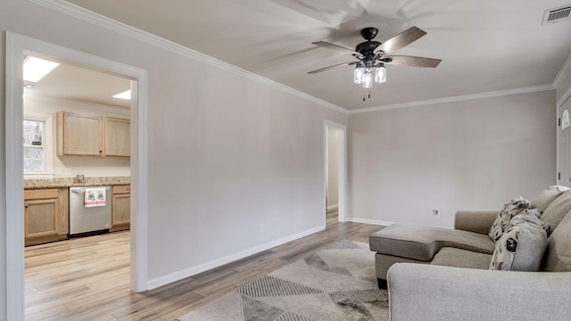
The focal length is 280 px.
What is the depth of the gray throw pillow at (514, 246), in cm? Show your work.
Endpoints: (494, 247), (546, 247)
Real span ≈ 25.2 cm
Apparent span = 546 - 494 = 52 px
Distance = focal length * real span / apparent span = 280 * 25.2 / 52 = 135.7 cm
